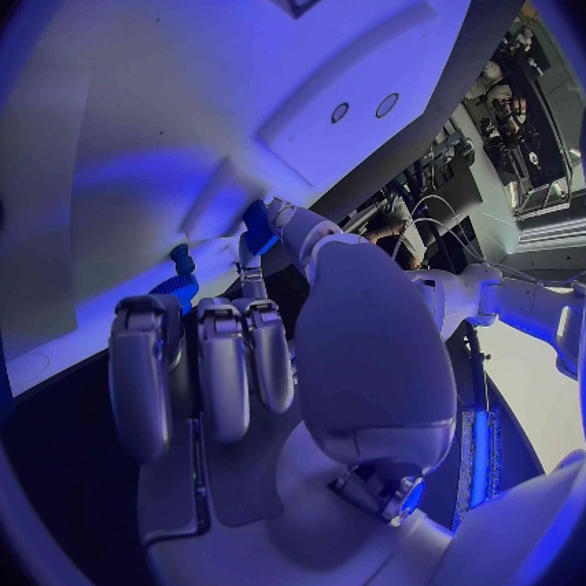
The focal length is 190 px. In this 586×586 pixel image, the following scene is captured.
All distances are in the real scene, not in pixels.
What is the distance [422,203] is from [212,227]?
0.734m

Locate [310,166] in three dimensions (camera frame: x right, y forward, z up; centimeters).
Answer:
(1.3, 12.3, 7.5)

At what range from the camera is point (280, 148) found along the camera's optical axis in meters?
0.086

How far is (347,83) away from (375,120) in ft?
0.200

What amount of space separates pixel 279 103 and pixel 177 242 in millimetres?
93

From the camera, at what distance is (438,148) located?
864mm

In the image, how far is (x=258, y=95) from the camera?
5.8 centimetres

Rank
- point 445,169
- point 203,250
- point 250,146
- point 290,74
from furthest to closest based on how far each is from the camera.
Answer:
1. point 445,169
2. point 203,250
3. point 250,146
4. point 290,74

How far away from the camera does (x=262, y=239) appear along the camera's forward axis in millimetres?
119

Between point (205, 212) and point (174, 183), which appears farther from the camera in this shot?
point (205, 212)

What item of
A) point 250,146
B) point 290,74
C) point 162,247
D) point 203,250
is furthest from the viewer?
point 203,250

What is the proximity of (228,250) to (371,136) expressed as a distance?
0.164 metres

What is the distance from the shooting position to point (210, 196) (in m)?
0.089

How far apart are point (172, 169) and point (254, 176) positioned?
49 mm

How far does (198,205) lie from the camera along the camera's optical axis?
0.091 meters

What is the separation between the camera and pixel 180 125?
49 mm

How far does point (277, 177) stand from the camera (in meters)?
0.116

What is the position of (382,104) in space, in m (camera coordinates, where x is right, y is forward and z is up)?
(0.063, 0.093, 0.104)

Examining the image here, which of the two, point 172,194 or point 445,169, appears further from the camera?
point 445,169

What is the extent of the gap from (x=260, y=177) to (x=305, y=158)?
3.2cm

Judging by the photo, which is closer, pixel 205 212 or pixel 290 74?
pixel 290 74

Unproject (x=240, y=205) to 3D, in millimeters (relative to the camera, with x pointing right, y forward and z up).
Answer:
(-35, 114, 46)

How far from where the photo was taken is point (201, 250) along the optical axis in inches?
5.59
